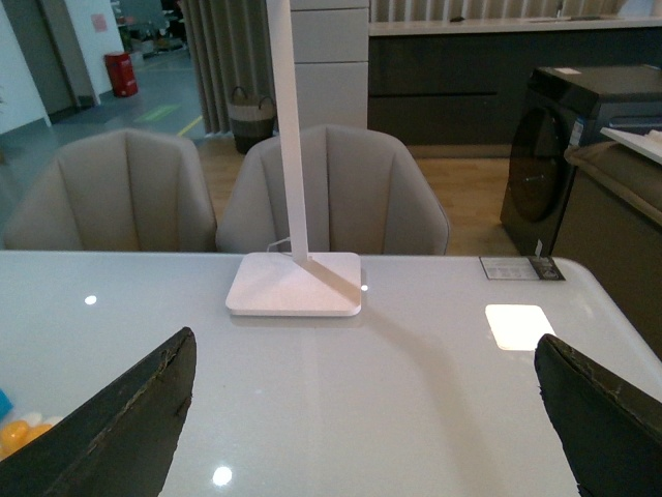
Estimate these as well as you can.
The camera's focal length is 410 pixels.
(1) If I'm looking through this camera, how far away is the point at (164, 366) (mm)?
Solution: Roughly 83 mm
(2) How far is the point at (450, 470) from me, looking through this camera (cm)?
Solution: Roughly 44.5 cm
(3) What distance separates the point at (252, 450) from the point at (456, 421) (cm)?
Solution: Roughly 24.4 cm
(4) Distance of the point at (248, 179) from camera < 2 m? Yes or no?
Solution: Yes
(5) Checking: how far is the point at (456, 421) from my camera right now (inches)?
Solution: Roughly 19.5 in
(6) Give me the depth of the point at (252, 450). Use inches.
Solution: Roughly 18.6 in
